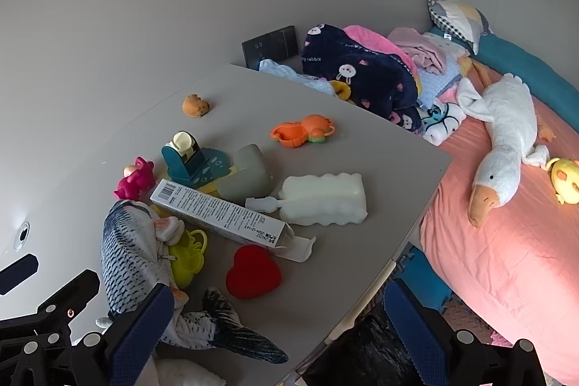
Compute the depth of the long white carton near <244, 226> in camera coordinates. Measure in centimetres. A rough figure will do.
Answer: 22
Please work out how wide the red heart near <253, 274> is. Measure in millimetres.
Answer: 45
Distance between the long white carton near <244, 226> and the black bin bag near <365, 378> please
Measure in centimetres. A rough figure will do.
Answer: 78
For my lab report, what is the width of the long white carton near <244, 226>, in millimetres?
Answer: 31
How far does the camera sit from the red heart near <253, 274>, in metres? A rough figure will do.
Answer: 0.21
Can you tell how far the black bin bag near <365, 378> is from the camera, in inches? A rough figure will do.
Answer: 27
